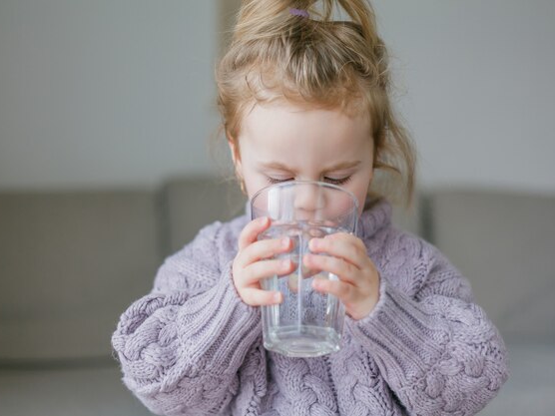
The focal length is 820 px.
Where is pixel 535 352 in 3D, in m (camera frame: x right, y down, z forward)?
(0.59, 0.33, 1.88)

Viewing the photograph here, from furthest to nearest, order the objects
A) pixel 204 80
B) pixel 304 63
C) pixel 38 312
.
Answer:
1. pixel 204 80
2. pixel 38 312
3. pixel 304 63

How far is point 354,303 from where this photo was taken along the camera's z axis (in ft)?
2.97

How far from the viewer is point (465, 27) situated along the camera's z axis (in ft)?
7.55

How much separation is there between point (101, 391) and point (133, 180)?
0.63 metres

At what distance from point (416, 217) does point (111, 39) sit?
0.89 m

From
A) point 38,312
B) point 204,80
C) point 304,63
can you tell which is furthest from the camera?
point 204,80

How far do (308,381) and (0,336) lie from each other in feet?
3.02

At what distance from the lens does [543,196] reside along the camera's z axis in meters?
2.22

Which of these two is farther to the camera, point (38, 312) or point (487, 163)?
point (487, 163)

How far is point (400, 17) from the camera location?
2.28 m

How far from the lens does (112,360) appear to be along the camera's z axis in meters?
1.78

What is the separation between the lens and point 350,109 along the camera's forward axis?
103 centimetres

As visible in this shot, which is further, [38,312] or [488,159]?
[488,159]

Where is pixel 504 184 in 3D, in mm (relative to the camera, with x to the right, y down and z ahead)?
(626, -66, 2260)

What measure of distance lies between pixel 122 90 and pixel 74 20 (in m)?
0.20

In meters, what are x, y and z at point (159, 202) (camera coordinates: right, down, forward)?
(-0.28, -0.01, 1.96)

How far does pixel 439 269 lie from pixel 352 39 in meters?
0.35

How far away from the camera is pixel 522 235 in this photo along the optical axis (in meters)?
2.09

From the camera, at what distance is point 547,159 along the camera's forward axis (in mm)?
2318

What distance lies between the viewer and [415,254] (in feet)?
3.81

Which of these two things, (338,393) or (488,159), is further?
(488,159)

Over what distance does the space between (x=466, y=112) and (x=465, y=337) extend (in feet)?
4.58
